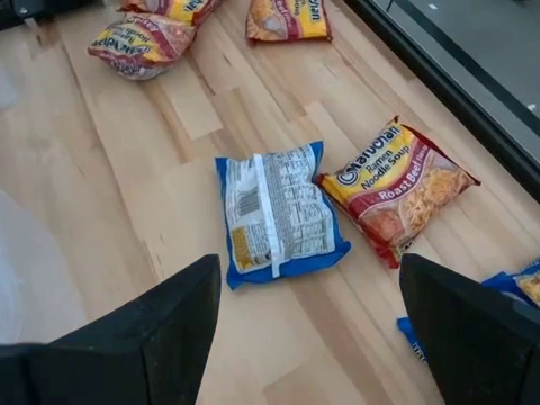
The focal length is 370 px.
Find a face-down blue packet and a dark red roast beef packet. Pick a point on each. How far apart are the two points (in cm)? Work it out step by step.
Face-down blue packet: at (278, 214), depth: about 33.3 cm
Dark red roast beef packet: at (402, 185), depth: about 35.8 cm
Difference across the image: about 12.4 cm
Depth difference = 35.8 - 33.3 = 2.5 cm
Total distance = sqrt(difference across the image^2 + depth difference^2) = sqrt(12.4^2 + 2.5^2) = 12.6 cm
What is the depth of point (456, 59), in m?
1.658
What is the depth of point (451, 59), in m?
1.658
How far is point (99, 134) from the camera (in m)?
0.429
